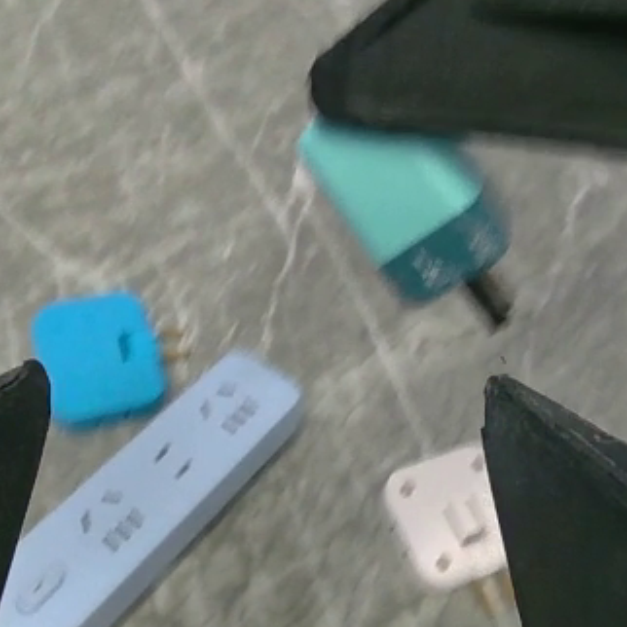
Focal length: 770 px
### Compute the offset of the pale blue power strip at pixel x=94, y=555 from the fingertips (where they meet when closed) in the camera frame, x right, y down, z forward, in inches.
(-2.8, 3.2, 5.7)

